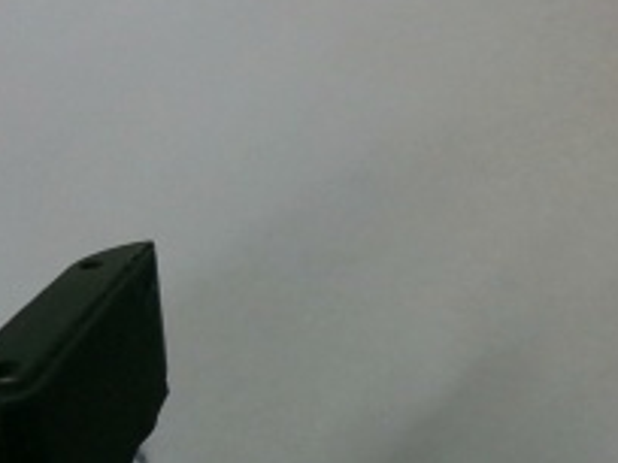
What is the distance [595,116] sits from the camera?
19.6cm

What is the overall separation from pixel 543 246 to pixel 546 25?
8.9 cm

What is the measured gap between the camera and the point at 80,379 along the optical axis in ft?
0.247

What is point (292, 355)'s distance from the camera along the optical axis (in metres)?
0.174

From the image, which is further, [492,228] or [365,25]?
[365,25]

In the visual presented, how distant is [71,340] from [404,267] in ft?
0.387

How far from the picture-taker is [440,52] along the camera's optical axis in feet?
0.729

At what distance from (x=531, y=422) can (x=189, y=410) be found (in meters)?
0.085

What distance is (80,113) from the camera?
0.239 m

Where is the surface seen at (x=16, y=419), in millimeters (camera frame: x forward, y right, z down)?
(66, -28, 18)

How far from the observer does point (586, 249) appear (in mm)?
173

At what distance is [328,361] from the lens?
17.1cm

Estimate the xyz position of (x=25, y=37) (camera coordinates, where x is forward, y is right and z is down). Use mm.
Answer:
(269, -111, -77)

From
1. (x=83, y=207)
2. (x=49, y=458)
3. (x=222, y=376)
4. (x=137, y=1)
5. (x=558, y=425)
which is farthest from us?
(x=137, y=1)

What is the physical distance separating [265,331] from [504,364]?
63 millimetres

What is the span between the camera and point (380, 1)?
0.242m

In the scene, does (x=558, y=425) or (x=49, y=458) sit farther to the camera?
(x=558, y=425)

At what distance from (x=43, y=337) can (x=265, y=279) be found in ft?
0.374

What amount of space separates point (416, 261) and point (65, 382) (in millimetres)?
123

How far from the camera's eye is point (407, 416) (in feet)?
0.522

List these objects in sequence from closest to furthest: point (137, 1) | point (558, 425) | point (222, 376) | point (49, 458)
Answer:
point (49, 458) < point (558, 425) < point (222, 376) < point (137, 1)

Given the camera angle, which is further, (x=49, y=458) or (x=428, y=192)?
(x=428, y=192)

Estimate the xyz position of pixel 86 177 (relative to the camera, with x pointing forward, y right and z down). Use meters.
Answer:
(0.222, -0.072, -0.018)
